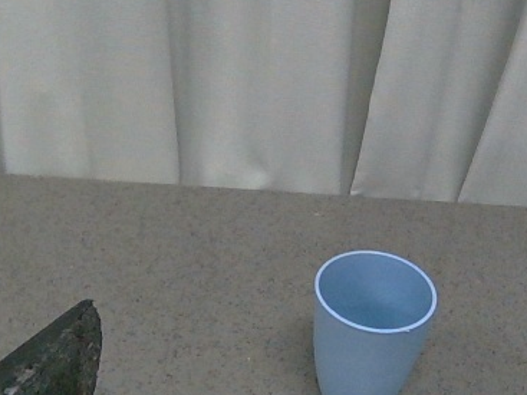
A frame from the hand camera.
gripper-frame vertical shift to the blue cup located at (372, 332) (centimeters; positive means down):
16.2
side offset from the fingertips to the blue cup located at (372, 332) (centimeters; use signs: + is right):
4.6
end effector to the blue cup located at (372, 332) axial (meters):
0.185
